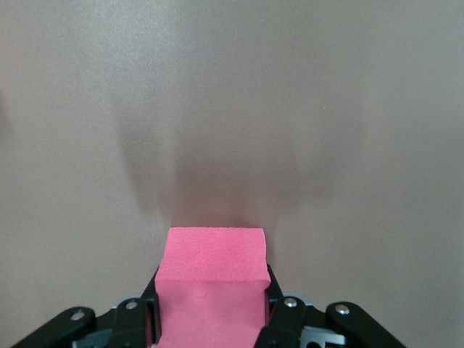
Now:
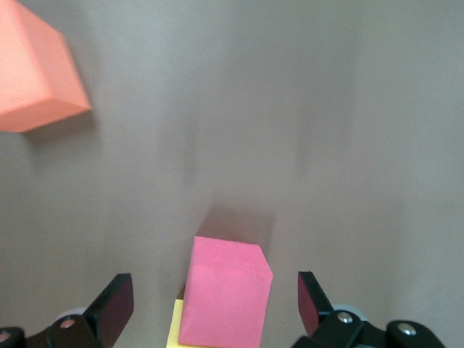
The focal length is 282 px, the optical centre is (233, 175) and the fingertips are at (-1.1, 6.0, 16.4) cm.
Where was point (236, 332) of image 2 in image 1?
out of view
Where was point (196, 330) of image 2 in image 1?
out of view
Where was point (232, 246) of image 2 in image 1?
[222, 234]
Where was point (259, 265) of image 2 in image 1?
[251, 263]
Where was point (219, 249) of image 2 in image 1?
[201, 244]
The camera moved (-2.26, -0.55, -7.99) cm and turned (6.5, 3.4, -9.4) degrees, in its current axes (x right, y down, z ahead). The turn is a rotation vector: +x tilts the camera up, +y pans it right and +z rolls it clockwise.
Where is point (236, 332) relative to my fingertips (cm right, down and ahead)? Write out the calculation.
Match in image 1: out of view, so can't triangulate
Depth ≈ 18.7 cm
Right of the camera ≈ 0.2 cm
Down from the camera ≈ 10.6 cm
Offset = (right, down, depth) − fingertips = (0.2, 10.6, 18.7) − (-1.1, 6.0, 16.4) = (1.3, 4.6, 2.3) cm
Between the fingers? no
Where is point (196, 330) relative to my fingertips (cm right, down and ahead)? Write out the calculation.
Match in image 1: out of view, so can't triangulate
Depth ≈ 18.4 cm
Right of the camera ≈ -2.5 cm
Down from the camera ≈ 10.3 cm
Offset = (right, down, depth) − fingertips = (-2.5, 10.3, 18.4) − (-1.1, 6.0, 16.4) = (-1.4, 4.3, 2.0) cm
Between the fingers? no
